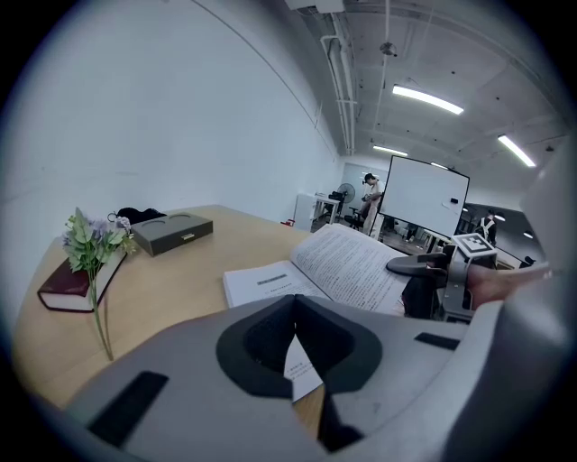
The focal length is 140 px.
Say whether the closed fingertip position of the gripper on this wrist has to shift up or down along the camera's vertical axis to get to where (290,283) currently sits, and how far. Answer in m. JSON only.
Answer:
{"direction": "down", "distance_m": 0.067}

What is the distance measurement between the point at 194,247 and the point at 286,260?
0.29 m

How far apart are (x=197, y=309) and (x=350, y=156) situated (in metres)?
5.83

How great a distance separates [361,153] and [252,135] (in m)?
4.84

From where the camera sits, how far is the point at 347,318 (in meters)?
0.07

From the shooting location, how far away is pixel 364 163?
14.384ft

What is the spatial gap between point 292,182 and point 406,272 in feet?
6.63

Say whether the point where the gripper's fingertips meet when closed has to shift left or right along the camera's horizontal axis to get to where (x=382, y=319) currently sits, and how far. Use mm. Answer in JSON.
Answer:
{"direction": "right", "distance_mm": 41}

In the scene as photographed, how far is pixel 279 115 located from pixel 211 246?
158.7 centimetres

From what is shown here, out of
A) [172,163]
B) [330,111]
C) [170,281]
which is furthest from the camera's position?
[330,111]

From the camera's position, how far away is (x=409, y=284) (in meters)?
0.18

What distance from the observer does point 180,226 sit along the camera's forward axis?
37.0 cm

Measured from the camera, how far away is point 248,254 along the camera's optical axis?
391 mm

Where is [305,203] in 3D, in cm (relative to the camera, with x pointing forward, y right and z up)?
(236.8, 23.8, 45.2)

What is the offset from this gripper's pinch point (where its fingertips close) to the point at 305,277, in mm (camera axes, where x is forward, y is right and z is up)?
(207, 25, -63)

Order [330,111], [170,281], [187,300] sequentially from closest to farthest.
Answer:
[187,300] < [170,281] < [330,111]

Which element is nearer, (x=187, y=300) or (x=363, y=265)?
(x=187, y=300)

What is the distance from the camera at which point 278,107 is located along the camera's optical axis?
46.96 inches

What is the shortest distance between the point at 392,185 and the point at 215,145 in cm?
217.9

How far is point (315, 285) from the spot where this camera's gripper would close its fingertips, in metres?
0.20

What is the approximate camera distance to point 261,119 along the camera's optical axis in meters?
1.06

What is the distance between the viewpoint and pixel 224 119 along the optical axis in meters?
0.76

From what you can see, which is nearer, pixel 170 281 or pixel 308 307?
pixel 308 307

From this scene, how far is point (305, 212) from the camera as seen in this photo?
240.7cm

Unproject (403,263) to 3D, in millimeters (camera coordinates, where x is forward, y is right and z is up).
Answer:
(194, 194, -59)

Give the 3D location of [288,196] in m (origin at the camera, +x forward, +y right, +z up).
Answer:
(2.067, -0.042, 0.508)

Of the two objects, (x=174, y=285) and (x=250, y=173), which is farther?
(x=250, y=173)
